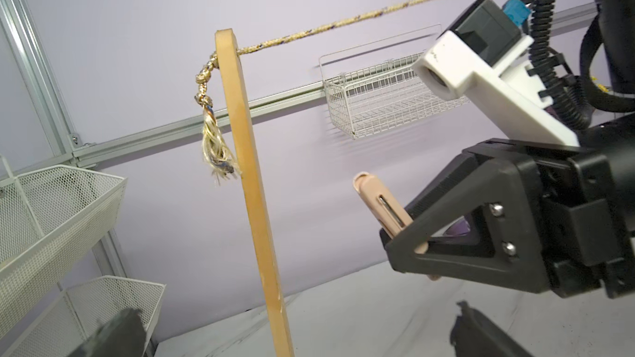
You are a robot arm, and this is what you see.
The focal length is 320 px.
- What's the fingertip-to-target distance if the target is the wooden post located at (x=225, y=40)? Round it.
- Approx. 7 in.
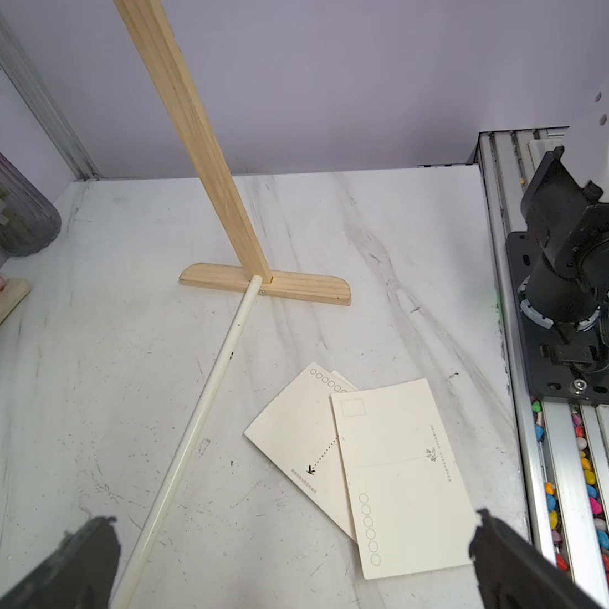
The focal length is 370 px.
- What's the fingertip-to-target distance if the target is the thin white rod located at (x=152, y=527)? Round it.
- Approx. 11 in.
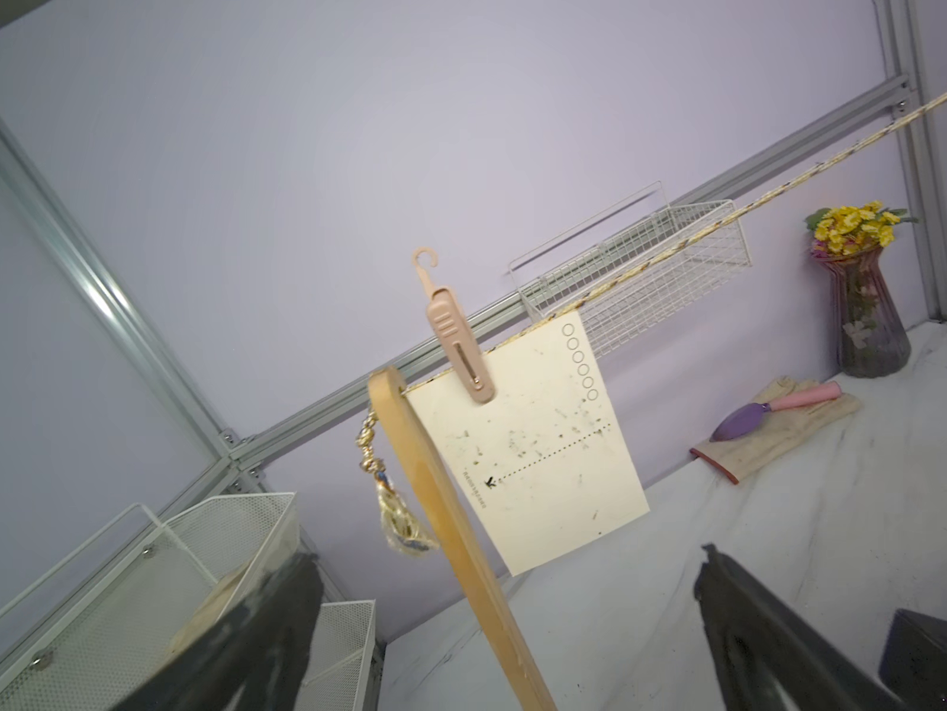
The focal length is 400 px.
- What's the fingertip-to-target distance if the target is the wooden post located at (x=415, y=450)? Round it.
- Approx. 5 in.
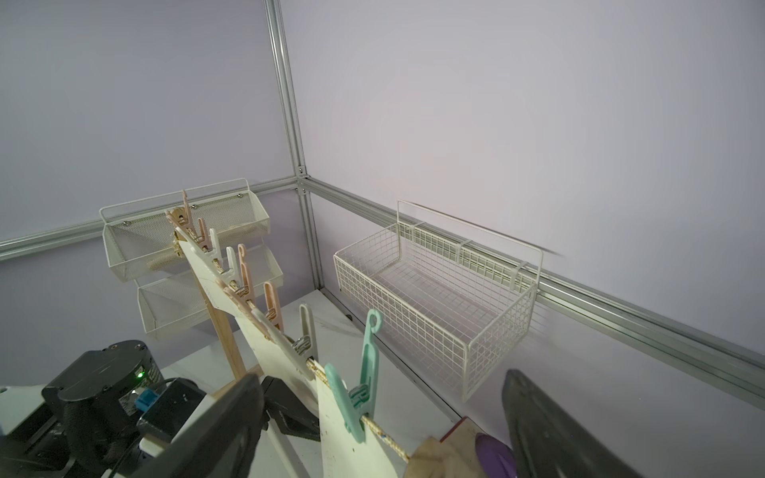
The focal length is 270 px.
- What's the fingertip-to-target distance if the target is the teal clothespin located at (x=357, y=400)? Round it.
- Approx. 3 in.
